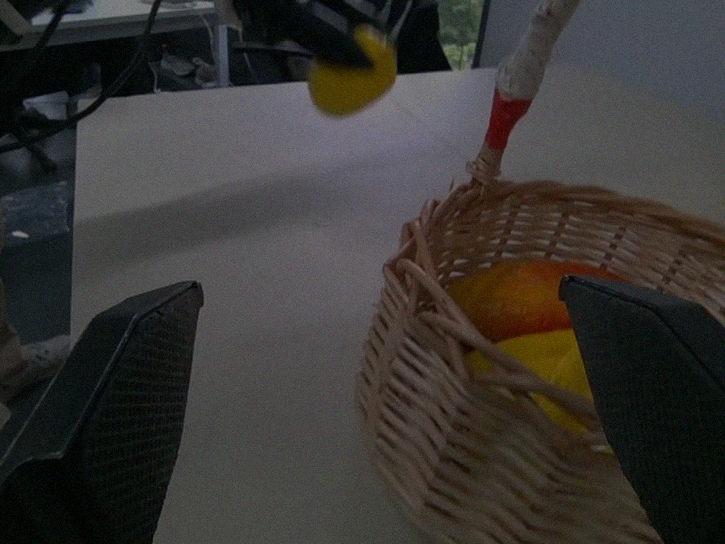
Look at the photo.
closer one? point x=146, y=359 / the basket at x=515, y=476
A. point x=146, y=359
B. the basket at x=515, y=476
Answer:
A.
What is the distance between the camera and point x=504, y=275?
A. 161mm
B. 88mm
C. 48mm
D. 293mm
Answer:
D.
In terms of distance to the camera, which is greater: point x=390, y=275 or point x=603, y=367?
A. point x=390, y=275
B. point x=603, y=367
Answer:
A.
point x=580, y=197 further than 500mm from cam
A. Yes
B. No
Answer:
B.
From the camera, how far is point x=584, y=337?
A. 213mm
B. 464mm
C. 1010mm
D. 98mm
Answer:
D.
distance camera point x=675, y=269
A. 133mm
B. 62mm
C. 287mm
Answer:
C.
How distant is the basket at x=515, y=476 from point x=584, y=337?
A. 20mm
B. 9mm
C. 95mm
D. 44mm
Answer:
C.
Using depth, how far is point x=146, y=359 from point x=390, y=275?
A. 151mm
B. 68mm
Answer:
A.
